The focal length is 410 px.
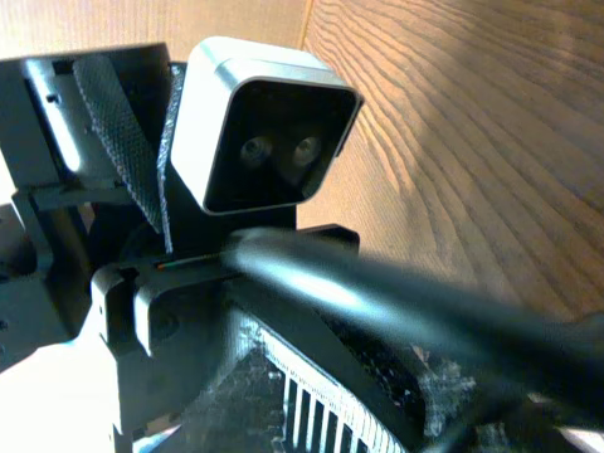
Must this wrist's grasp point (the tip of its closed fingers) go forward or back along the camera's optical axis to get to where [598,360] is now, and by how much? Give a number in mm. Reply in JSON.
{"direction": "back", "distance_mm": 45}

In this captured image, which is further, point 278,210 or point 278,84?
point 278,210

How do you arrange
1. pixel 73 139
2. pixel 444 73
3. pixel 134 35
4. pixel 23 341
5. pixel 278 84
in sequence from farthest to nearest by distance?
1. pixel 134 35
2. pixel 444 73
3. pixel 23 341
4. pixel 73 139
5. pixel 278 84

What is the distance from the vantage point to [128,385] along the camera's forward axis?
119 millimetres

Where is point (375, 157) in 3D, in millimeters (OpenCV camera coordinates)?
(57, -52, 307)

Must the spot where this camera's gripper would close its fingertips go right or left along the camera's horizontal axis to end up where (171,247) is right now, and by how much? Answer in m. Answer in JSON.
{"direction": "left", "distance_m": 0.049}

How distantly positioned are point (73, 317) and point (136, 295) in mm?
98

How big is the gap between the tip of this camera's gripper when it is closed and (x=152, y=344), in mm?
51

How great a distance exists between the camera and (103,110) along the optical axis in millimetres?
159

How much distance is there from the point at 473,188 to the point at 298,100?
11.7cm

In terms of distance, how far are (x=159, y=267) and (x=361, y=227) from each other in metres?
0.217

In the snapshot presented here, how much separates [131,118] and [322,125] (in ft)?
0.278

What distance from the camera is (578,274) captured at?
5.03 inches

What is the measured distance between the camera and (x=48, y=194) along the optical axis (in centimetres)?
17.6

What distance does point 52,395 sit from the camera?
1.003 m

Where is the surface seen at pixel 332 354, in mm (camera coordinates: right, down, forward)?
(8, 31, 99)

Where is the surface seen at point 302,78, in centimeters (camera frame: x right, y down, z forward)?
(0.0, -3.8, 10.4)

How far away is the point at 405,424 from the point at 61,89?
165mm

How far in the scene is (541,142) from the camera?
0.149 metres

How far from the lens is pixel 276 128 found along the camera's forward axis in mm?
108

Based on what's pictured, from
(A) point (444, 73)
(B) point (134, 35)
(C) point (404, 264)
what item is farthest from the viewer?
(B) point (134, 35)

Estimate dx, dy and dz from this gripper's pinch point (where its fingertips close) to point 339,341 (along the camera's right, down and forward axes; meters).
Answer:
(0.001, -0.005, 0.008)

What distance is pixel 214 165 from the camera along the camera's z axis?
104 millimetres

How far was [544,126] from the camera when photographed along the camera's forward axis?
149 mm

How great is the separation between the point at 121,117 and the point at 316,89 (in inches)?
3.55

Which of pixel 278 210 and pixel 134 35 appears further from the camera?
pixel 134 35

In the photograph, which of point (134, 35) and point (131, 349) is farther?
point (134, 35)
